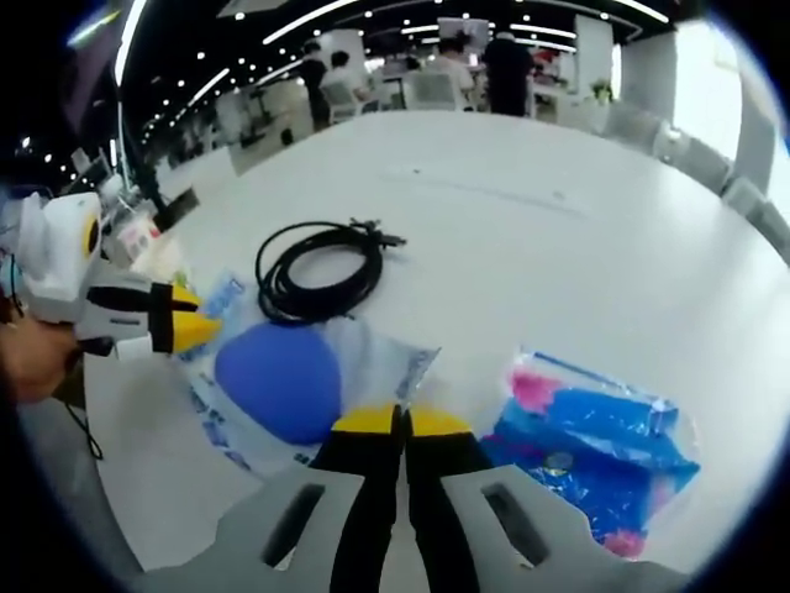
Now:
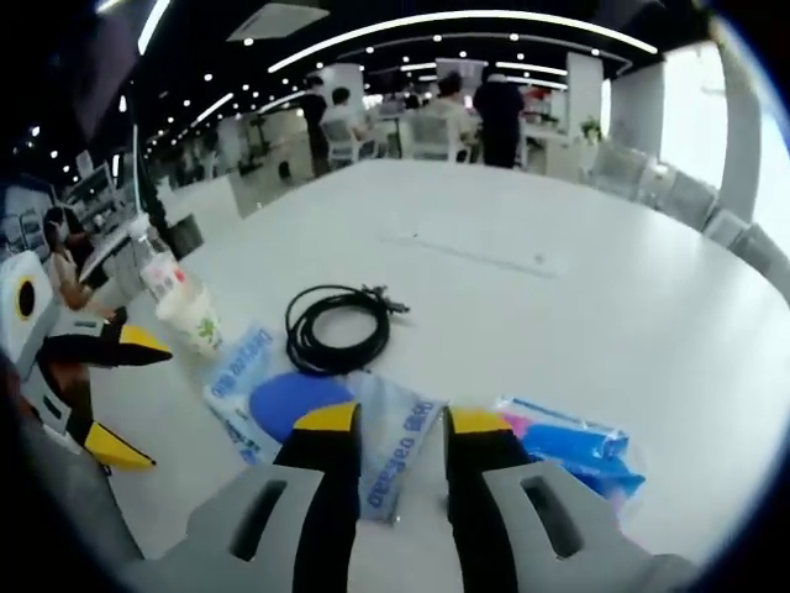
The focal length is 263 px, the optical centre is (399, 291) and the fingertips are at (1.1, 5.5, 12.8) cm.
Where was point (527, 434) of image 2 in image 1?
[554, 402]
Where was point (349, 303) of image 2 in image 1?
[334, 242]
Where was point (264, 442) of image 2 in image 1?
[230, 413]
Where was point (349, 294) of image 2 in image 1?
[334, 231]
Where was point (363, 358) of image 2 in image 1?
[347, 302]
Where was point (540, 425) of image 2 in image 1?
[569, 390]
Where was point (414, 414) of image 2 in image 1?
[407, 369]
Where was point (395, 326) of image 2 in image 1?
[389, 262]
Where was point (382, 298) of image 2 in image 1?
[373, 231]
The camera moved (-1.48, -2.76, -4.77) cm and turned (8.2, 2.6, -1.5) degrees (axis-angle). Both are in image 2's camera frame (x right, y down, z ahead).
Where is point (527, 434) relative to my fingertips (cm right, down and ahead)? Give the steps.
In image 1: (554, 402)
Lens distortion: too large to triangulate
Depth ≈ 15.9 cm
Right of the camera ≈ 9.6 cm
Down from the camera ≈ 10.7 cm
Offset = (right, down, depth) - fingertips = (9.6, 10.7, 15.9) - (1.1, 5.5, 12.8) = (8.5, 5.2, 3.1) cm
Between the fingers? no
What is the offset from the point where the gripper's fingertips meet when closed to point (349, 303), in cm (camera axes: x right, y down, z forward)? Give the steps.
In image 1: (334, 242)
Lens distortion: small
Without the rotation = (334, 242) rotated by (-8.2, -2.6, 1.5) degrees = (323, 278)
Shift in x = 323 - 349 = -26 px
Pixels from centre = 323 - 399 = -76 px
Depth = (focal length × move right - pixels from centre × move ahead) / shift = (263 × (-1.48) - (-76) × (-4.77)) / (-26) = (-389.24 - 362.52) / (-26) = -751.76 / (-26) = 28.9 cm
Right of the camera = (x - centre x) × depth / focal length = (349 - 399) × 28.9 / 263 = -5.5 cm
Down from the camera = (y - centre y) × depth / focal length = (303 - 291) × 28.9 / 263 = 1.3 cm
Offset = (right, down, depth) - fingertips = (-5.5, 1.3, 28.9) - (1.1, 5.5, 12.8) = (-6.6, -4.2, 16.1) cm
Between the fingers? no
